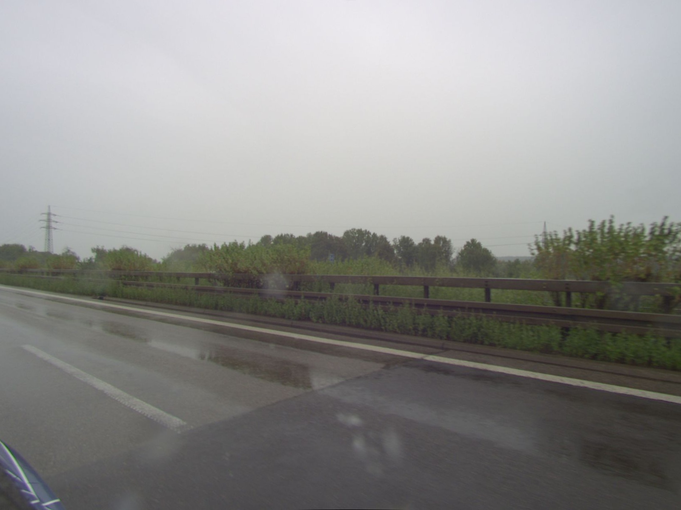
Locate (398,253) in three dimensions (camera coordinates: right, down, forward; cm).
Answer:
(132, -3, 966)

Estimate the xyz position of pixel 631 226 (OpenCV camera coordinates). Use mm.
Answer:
(4373, -412, 6244)

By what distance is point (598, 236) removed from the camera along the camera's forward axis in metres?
6.47

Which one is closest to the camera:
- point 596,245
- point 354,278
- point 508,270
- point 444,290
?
point 596,245

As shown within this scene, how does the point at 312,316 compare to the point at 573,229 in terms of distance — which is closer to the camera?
the point at 573,229

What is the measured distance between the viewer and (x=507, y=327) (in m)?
6.96

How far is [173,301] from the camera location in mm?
14801

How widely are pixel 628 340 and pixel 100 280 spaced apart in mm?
20458

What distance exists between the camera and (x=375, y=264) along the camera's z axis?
970 cm

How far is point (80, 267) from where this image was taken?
2270 centimetres

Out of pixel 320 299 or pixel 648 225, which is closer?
pixel 648 225

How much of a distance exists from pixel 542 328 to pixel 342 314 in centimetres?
416

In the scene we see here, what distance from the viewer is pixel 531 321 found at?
674 cm

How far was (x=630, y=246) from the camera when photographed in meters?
6.11

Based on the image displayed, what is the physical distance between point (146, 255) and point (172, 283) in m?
3.80

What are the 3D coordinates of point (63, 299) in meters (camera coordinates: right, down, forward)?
(-11.86, 1.85, 18.59)

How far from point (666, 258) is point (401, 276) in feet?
14.6

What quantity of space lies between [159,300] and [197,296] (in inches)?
88.3

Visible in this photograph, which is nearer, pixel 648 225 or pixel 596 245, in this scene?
pixel 648 225

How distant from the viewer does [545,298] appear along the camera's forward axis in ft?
27.6

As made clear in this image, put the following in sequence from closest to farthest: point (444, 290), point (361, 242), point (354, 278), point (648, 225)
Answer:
point (648, 225), point (444, 290), point (354, 278), point (361, 242)

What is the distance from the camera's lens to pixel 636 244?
5957mm

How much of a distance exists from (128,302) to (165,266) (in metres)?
1.86
